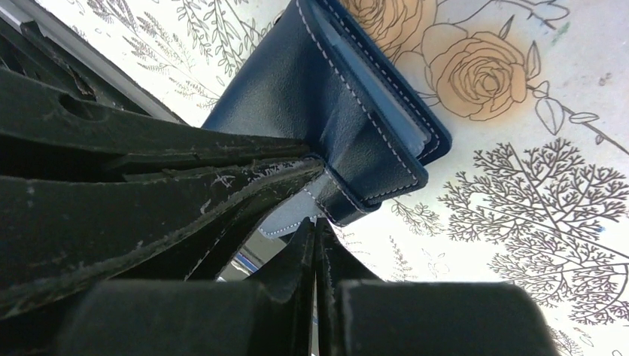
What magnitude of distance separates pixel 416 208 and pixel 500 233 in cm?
3.3

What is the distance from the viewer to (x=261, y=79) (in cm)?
12.0

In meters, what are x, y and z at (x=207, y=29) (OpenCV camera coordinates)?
(-0.047, -0.065, 0.144)

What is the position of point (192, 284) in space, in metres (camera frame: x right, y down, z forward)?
(-0.013, 0.011, 0.034)

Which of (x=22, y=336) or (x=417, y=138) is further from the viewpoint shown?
(x=417, y=138)

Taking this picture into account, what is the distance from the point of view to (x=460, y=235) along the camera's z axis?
0.442 ft

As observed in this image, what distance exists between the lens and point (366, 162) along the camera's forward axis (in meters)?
0.119

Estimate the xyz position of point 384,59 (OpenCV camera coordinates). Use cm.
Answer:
(2.3, -3.9, 10.7)

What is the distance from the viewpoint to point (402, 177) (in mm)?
116

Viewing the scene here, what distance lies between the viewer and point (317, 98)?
113mm

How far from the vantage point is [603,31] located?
0.255 ft

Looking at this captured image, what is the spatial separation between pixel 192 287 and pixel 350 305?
1.6cm

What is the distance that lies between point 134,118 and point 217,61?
0.267 feet

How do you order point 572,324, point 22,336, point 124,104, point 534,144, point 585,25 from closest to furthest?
point 22,336
point 585,25
point 534,144
point 572,324
point 124,104

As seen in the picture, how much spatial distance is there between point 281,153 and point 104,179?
56 millimetres

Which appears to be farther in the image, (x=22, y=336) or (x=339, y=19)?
(x=339, y=19)

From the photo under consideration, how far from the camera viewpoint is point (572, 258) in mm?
114

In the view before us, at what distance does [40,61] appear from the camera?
0.234m

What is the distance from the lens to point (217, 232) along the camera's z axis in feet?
0.323

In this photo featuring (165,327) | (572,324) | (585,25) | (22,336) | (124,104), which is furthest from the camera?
(124,104)

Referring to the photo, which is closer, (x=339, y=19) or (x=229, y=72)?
(x=339, y=19)

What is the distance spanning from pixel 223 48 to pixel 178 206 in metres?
0.097

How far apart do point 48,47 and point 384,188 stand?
0.263 meters
